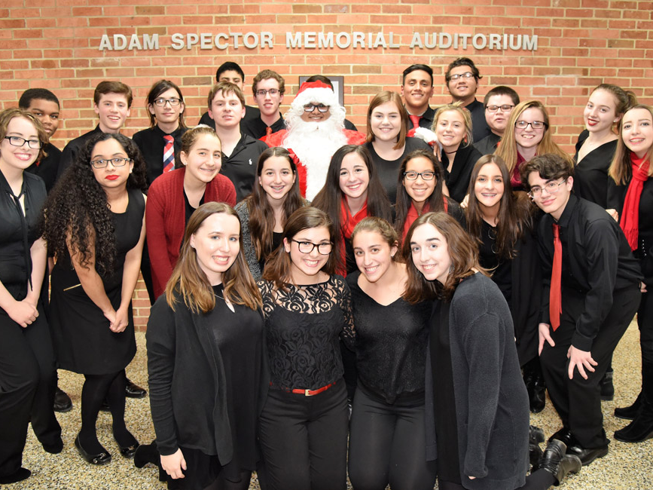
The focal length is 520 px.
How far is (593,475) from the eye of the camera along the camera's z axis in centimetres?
297

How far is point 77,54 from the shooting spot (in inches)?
195

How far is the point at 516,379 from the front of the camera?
7.39 ft

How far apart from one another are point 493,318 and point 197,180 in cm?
191

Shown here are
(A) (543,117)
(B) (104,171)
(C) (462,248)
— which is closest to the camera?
(C) (462,248)

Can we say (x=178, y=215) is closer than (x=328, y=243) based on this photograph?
No

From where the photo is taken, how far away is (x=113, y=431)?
10.8ft

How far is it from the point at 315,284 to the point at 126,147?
52.9 inches

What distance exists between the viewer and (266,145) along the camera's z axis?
3925 mm

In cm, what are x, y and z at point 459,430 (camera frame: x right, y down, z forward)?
(59, 82, 229)

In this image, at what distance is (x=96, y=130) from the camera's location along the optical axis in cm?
399

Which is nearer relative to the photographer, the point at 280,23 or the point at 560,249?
the point at 560,249

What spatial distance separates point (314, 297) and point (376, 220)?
505 millimetres

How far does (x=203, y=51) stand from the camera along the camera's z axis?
496cm

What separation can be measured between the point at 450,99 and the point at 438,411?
357 cm

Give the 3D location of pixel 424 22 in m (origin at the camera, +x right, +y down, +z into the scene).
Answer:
(0.94, -2.12, 4.96)

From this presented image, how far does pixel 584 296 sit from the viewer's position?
3.01 metres

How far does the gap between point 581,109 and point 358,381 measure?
397cm

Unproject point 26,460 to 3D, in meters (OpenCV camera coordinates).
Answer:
(-1.83, 1.32, 3.20)

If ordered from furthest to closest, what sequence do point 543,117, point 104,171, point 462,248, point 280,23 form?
point 280,23 > point 543,117 > point 104,171 > point 462,248

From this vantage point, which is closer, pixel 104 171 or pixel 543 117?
pixel 104 171

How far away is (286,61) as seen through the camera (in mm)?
4979

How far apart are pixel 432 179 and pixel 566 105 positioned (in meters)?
2.88
